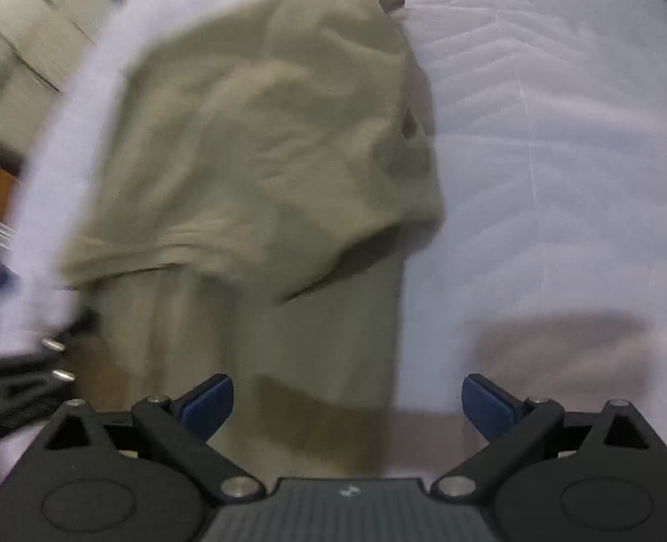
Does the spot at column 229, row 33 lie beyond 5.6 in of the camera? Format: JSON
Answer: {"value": true}
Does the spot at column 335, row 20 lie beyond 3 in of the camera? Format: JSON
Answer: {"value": true}
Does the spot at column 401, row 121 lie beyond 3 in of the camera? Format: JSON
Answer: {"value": true}
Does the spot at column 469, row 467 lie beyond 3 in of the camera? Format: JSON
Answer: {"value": false}
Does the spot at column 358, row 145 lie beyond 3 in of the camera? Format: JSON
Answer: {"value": true}
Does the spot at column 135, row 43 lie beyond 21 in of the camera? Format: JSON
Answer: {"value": false}
